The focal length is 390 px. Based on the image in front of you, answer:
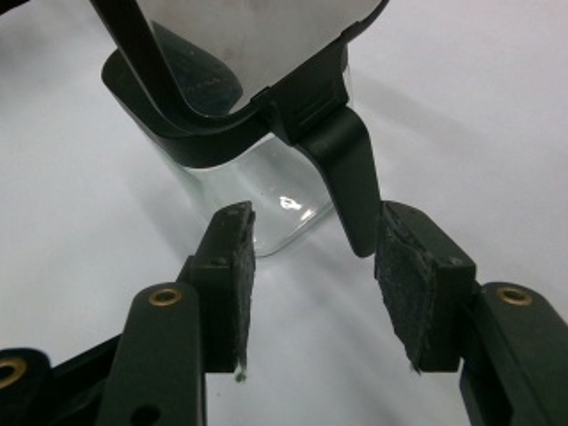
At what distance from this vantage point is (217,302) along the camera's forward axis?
0.070 metres

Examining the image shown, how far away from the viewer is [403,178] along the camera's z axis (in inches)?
7.20

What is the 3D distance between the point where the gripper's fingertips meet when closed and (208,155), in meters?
0.039

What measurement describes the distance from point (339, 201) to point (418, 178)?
91mm

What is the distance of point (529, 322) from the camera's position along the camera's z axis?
6.2cm

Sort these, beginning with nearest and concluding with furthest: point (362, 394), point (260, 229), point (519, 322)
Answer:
point (519, 322) → point (362, 394) → point (260, 229)

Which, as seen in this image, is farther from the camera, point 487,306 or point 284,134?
point 284,134

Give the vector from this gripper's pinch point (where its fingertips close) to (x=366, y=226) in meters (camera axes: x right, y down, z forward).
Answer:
(0.017, -0.002, 0.011)

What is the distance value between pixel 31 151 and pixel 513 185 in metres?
0.293

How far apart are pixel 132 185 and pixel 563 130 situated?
0.733ft

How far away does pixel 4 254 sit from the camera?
21.5 centimetres

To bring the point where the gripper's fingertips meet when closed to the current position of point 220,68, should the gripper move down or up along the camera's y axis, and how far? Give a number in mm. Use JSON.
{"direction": "up", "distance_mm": 35}

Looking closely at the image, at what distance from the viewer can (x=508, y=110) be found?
191 mm

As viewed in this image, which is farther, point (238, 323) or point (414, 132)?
point (414, 132)

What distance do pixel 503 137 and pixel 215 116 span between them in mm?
155

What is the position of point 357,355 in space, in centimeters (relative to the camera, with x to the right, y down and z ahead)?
(2.7, 5.3, 14.3)

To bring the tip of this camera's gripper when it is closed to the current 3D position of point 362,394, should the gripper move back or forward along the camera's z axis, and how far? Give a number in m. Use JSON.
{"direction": "forward", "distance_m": 0.023}

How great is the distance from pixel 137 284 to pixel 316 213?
0.301ft

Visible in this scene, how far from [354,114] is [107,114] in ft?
0.715

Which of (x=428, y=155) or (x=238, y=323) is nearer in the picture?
(x=238, y=323)

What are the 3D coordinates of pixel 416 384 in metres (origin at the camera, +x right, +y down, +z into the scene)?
(0.046, 0.060, 0.134)

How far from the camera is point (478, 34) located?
0.228 meters

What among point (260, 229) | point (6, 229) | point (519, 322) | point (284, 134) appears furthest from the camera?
point (6, 229)

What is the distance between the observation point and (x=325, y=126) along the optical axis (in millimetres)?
107

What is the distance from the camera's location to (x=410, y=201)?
0.175 meters

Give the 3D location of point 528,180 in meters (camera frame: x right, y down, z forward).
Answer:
(0.107, -0.014, 0.167)

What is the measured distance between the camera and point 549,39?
0.695 feet
